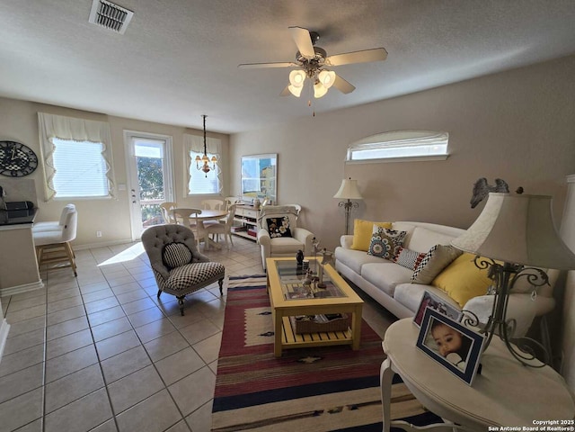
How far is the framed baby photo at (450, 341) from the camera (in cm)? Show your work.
Edge pixels: (419, 330), (479, 362)
Real size ≈ 28.2 cm
Size in pixels = √((479 − 419)² + (362 − 330)²) = 68 px
Focal length ≈ 220 px
Depth = focal length × real size ÷ size in pixels = 220 × 28.2 ÷ 68 = 91.2 cm
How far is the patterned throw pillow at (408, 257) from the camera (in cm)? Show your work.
Edge pixels: (397, 251), (421, 261)
Real size ≈ 29.0 cm
Size in pixels = √((421 − 397)² + (261 − 251)²) = 26 px
Depth = focal length × real size ÷ size in pixels = 220 × 29.0 ÷ 26 = 245.4 cm
